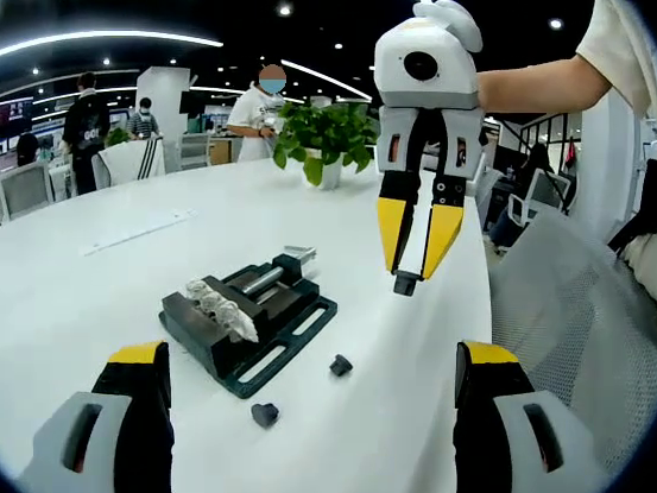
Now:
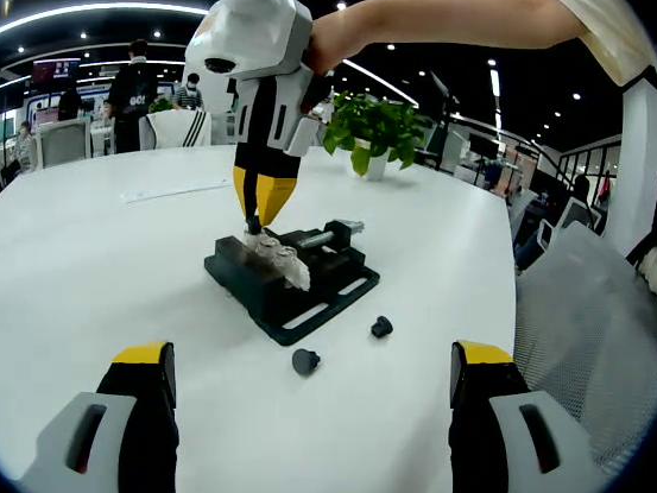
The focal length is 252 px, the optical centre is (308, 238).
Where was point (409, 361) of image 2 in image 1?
[372, 396]
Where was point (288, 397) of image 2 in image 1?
[252, 450]
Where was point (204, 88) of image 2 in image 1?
[157, 112]
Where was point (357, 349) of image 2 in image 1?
[317, 393]
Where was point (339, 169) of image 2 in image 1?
[293, 181]
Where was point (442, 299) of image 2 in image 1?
[407, 318]
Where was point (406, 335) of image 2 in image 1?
[369, 369]
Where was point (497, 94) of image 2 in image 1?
hidden
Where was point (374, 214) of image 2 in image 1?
[330, 232]
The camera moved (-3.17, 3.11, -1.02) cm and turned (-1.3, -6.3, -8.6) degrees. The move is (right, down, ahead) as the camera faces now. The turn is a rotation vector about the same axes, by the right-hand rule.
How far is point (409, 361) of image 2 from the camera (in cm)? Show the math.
In image 1: (372, 396)
Lens distortion: too large to triangulate
Depth by eye ≈ 17.8 cm
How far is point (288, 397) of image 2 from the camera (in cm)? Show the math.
In image 1: (252, 450)
Lens distortion: too large to triangulate
Depth by eye ≈ 14.0 cm
